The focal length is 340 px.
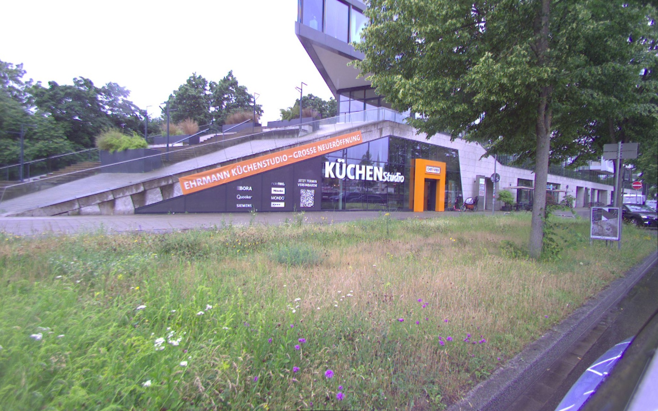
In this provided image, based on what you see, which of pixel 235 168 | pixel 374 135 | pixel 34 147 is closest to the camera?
pixel 235 168

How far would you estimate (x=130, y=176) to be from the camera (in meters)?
15.0

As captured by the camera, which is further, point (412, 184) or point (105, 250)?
point (412, 184)

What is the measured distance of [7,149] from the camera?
30.7 metres

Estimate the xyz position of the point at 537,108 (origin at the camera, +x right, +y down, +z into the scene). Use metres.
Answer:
(4.34, -1.83, 6.94)

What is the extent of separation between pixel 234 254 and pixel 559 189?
171ft

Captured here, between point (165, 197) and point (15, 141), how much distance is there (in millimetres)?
26196

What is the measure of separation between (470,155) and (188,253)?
104 feet

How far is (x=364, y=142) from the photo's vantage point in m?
22.9

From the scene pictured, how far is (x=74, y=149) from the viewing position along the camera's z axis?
34599mm

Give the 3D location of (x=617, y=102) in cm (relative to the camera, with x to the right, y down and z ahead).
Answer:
(744, -241, 864)

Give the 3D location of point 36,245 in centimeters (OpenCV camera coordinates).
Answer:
(-463, 68, 547)

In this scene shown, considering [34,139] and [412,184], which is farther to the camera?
[34,139]

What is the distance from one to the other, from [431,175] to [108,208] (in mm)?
22285

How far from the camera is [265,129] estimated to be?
24.9 metres

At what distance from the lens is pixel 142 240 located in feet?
21.2

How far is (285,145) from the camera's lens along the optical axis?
63.0 feet

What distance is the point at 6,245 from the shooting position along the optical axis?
18.8 ft

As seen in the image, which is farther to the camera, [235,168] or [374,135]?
[374,135]

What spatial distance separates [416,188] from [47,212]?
2236cm

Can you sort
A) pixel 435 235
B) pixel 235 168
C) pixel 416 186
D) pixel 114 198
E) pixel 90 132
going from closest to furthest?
pixel 435 235 < pixel 114 198 < pixel 235 168 < pixel 416 186 < pixel 90 132

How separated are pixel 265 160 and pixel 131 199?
6.69 metres

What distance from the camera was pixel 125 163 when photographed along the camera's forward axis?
14.9 meters
